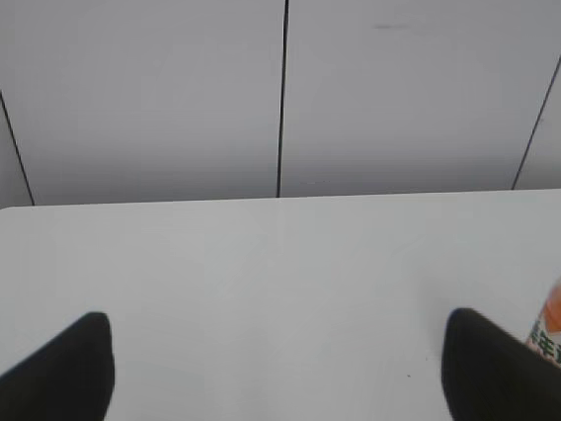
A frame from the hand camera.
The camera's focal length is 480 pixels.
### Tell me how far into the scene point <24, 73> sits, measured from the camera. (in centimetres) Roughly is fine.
63 cm.

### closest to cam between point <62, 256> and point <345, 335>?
Point <345, 335>.

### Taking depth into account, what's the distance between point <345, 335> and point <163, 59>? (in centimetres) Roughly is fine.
41 cm.

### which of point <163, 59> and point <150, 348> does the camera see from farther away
Point <163, 59>.

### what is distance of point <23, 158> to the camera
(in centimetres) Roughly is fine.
70 cm.

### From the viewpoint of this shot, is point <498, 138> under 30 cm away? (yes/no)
No.

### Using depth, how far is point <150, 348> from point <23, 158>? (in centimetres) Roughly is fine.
40 cm.

